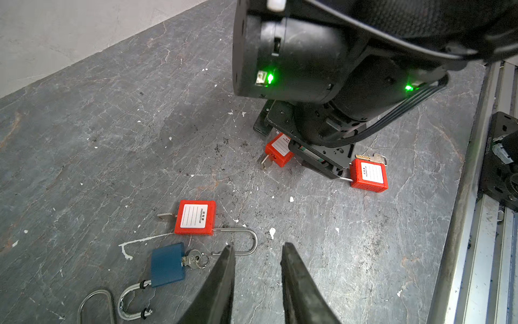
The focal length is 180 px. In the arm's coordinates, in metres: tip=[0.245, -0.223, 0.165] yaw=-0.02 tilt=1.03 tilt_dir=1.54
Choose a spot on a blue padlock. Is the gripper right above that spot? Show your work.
Blue padlock: at (167, 265)
Where the gripper would land: (254, 268)
Error right in the image ≈ -0.099 m
Error up in the image ≈ 0.004 m
Image right, in the arm's axes = (cos(yaw), sin(yaw)) = (cos(-0.02), sin(-0.02)) = (1.000, -0.020)
Image up, in the arm's axes = (-sin(yaw), cos(yaw)) = (0.020, 1.000)
Move = error right × image right + error up × image up = -0.099 × (1.000, -0.020) + 0.004 × (0.020, 1.000) = (-0.099, 0.006) m
Goal = tip + move = (0.245, -0.223) + (-0.099, 0.006) = (0.146, -0.217) m
Length of the move = √((-0.099)² + 0.006²) = 0.099 m
Lined up (within 0.02 m)? 0.099 ≥ 0.02, so no
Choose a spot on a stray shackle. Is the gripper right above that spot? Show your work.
Stray shackle: at (95, 305)
Where the gripper would land: (254, 268)
Error right in the image ≈ -0.175 m
Error up in the image ≈ -0.032 m
Image right, in the arm's axes = (cos(yaw), sin(yaw)) = (cos(-0.02), sin(-0.02)) = (1.000, -0.020)
Image up, in the arm's axes = (-sin(yaw), cos(yaw)) = (0.020, 1.000)
Move = error right × image right + error up × image up = -0.175 × (1.000, -0.020) + (-0.032) × (0.020, 1.000) = (-0.176, -0.029) m
Goal = tip + move = (0.245, -0.223) + (-0.176, -0.029) = (0.069, -0.252) m
Length of the move = √((-0.176)² + (-0.029)²) = 0.178 m
Lined up (within 0.02 m)? 0.178 ≥ 0.02, so no
